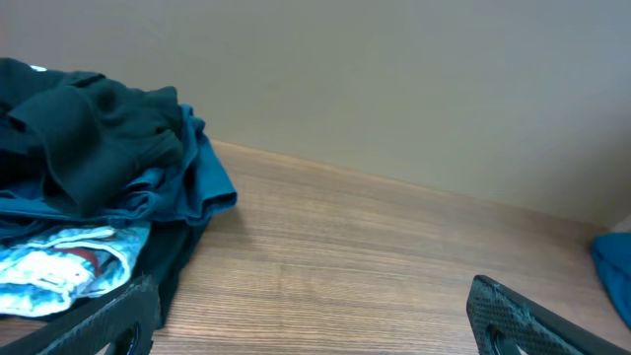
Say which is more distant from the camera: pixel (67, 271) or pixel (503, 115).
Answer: Pixel (503, 115) is further away.
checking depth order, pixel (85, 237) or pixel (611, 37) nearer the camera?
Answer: Pixel (85, 237).
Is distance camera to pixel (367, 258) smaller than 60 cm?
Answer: yes
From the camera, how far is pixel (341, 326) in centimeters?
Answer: 34.3 cm or so.
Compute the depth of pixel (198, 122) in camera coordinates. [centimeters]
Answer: Its depth is about 44.9 cm.
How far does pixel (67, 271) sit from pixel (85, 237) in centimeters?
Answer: They're about 2.8 cm apart.
